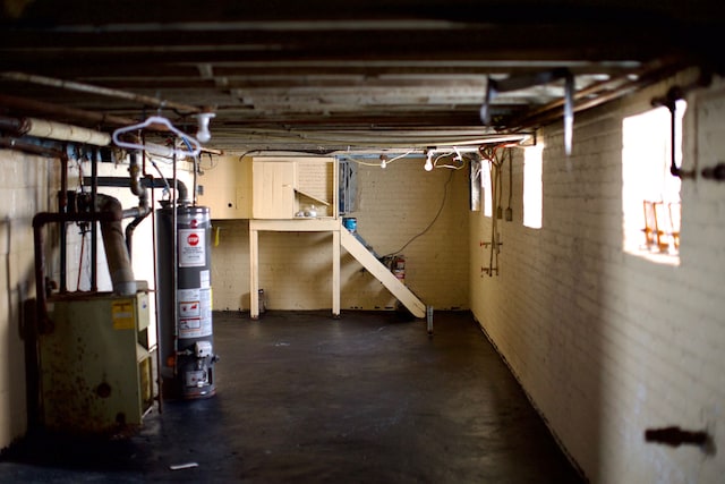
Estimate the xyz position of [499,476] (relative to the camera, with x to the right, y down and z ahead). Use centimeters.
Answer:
(86, 148, 430)

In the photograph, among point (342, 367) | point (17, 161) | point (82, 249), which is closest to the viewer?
point (17, 161)

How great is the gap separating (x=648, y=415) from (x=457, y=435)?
6.57 ft

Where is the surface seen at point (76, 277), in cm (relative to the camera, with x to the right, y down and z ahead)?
(-246, 30, 587)

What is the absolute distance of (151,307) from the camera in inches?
305

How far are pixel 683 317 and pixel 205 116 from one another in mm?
2866

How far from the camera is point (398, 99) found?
13.2ft

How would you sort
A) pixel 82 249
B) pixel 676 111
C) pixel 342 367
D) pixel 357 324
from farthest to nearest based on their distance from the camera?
pixel 357 324, pixel 342 367, pixel 82 249, pixel 676 111

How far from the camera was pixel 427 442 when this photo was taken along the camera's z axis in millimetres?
4906

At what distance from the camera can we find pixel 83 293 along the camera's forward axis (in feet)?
17.0

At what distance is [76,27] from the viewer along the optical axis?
2.54 m

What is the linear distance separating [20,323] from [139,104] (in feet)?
6.11

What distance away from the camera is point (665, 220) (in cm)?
349

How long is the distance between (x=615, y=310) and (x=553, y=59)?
1.54 m

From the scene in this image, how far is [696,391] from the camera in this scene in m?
2.78

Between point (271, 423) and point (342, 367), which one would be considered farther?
point (342, 367)

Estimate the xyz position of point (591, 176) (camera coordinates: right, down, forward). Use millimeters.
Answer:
(1405, -403, 4184)

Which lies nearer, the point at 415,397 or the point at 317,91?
the point at 317,91

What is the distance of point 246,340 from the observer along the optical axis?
8359 millimetres

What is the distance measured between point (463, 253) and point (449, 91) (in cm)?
681

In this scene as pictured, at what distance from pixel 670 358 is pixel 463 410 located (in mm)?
2782

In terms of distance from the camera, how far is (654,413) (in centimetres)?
318

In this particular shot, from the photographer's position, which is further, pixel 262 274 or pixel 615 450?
pixel 262 274
